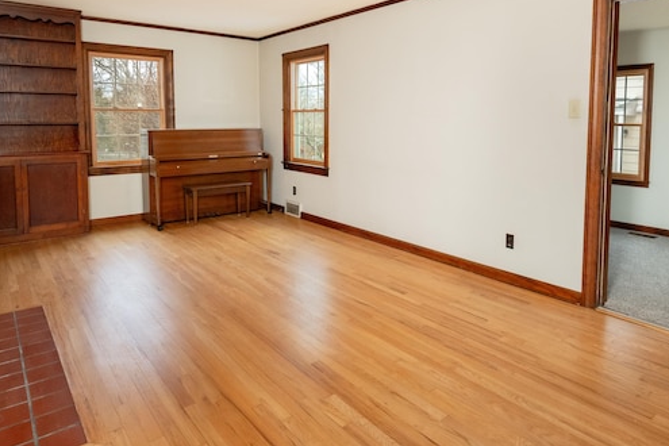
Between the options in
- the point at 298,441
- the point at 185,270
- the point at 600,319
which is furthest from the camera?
the point at 185,270

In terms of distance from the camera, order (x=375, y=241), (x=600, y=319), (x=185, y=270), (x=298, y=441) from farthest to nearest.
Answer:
(x=375, y=241) → (x=185, y=270) → (x=600, y=319) → (x=298, y=441)

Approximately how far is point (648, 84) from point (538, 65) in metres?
2.86

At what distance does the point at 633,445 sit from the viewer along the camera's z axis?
196 cm

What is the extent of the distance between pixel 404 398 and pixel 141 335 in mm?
1586

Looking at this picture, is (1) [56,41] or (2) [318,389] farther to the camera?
(1) [56,41]

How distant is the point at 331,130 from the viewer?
5944 mm

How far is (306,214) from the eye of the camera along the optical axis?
257 inches

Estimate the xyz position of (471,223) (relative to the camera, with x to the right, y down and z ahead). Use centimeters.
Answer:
(112, 1, 432)

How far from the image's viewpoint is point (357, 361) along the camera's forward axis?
8.89ft

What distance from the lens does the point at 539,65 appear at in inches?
145

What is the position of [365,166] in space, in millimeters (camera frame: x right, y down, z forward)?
(322, -574, 5495)

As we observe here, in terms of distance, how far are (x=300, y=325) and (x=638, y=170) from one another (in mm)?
4684

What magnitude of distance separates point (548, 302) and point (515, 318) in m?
0.46

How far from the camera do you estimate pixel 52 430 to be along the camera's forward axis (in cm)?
213

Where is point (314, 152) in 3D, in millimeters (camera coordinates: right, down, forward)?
(-240, -851, 6471)

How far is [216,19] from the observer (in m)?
5.96

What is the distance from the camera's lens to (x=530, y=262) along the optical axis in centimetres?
385

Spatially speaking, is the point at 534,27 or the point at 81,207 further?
the point at 81,207

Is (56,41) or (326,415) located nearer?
(326,415)

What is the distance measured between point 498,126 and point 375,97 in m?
1.58

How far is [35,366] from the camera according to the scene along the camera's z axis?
269cm

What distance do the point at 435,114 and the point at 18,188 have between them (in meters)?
4.07
